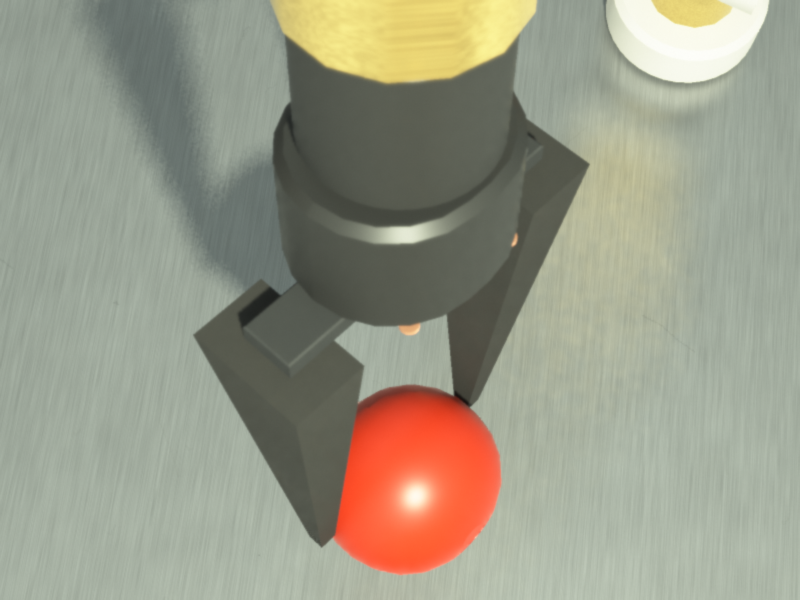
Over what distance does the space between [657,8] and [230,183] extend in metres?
0.261

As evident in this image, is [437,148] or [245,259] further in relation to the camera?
[245,259]

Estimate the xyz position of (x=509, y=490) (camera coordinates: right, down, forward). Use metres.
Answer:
(0.058, 0.101, 0.766)

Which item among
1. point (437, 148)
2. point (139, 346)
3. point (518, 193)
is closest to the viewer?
point (437, 148)

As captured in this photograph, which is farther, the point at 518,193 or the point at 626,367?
the point at 626,367

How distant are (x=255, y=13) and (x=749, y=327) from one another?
1.109 ft

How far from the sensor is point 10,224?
80.9cm

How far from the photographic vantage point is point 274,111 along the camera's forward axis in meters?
0.832

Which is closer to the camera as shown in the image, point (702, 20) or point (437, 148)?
point (437, 148)

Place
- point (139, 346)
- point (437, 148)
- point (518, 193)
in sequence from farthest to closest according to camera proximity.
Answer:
point (139, 346) > point (518, 193) > point (437, 148)

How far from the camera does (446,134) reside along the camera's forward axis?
0.281 meters

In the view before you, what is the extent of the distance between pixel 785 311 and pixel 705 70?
145 millimetres

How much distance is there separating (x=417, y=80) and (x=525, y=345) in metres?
0.537

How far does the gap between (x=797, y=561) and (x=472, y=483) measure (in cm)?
38.2

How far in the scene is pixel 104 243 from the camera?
0.806 meters

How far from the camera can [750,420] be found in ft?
2.558

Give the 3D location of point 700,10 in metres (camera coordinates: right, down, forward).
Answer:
(0.165, -0.159, 0.795)

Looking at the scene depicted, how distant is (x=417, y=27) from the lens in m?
0.250

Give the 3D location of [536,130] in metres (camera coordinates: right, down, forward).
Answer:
(0.035, -0.044, 0.371)

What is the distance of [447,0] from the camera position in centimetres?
24.5

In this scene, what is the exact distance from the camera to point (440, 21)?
25.0 centimetres

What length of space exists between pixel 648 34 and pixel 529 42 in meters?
0.073

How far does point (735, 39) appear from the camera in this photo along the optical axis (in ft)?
2.662
